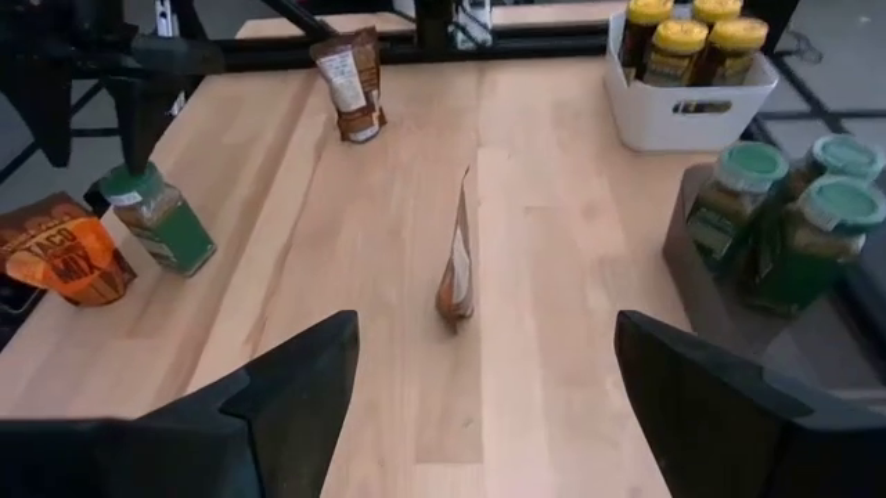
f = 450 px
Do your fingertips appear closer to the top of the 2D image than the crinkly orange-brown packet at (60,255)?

No.

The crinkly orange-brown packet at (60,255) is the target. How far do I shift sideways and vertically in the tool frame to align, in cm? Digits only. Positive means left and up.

33.0, -7.5

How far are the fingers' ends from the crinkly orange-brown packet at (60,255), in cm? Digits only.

41.8

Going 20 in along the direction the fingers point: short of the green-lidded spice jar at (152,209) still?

No.

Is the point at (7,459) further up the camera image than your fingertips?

No.

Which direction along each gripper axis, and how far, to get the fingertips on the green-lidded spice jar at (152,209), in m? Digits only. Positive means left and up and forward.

0.256, -0.041, 0.264

